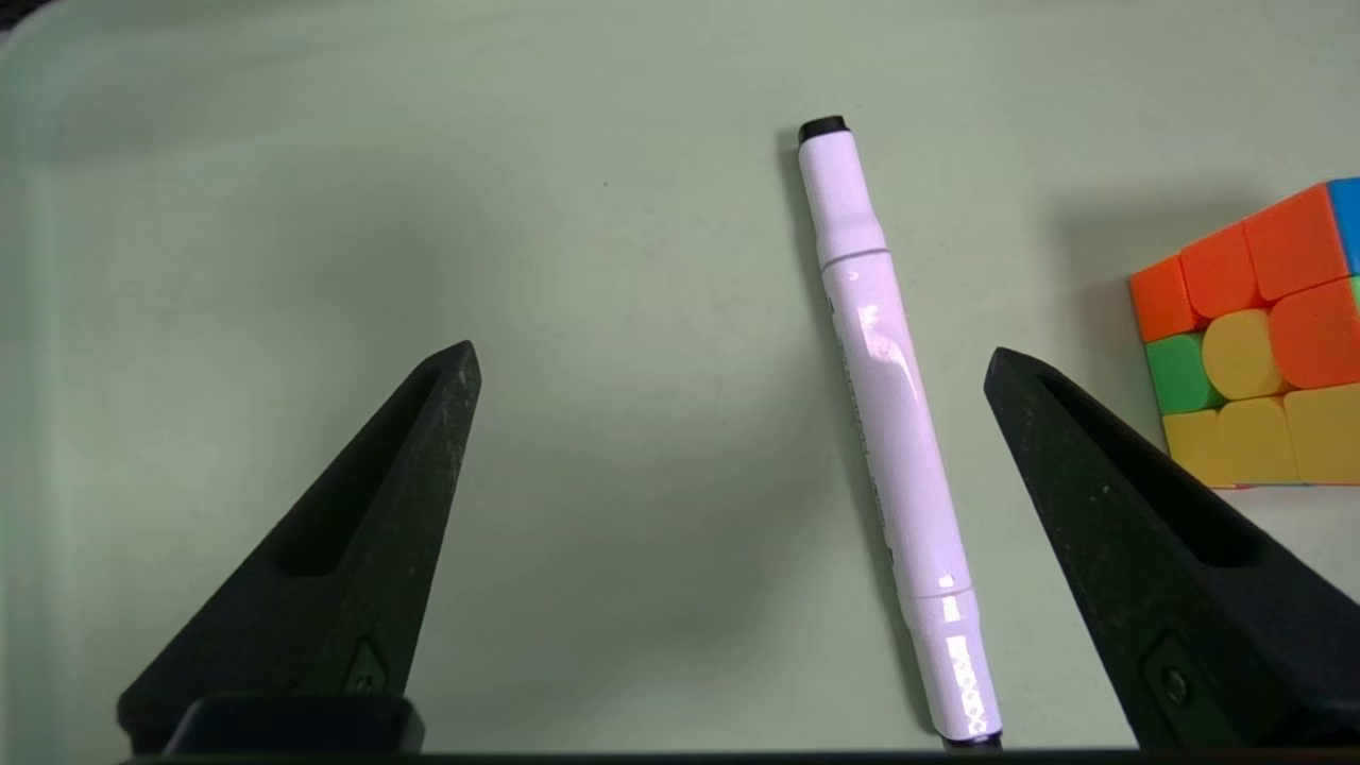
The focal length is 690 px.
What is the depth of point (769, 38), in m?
0.187
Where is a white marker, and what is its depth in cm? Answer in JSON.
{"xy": [887, 424], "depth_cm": 15.8}
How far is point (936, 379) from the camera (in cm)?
17.4
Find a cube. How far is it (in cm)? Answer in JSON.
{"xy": [1265, 328], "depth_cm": 13.8}
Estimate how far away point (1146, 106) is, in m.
0.184
